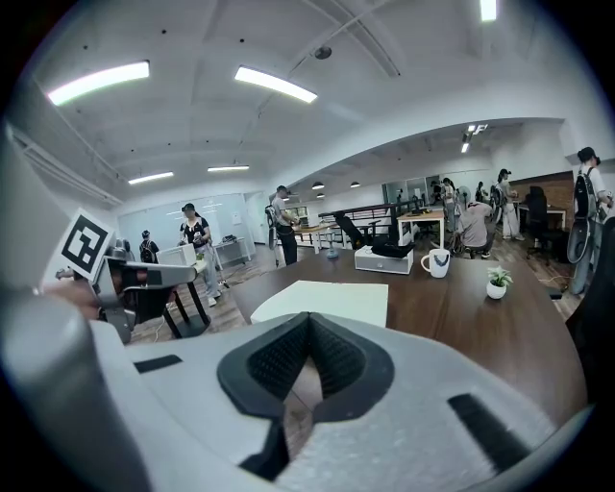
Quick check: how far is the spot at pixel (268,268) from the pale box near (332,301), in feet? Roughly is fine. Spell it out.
Ten feet.
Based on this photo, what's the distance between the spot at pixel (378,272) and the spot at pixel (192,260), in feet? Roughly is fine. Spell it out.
Six feet.
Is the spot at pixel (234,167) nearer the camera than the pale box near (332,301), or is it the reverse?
The pale box near (332,301).
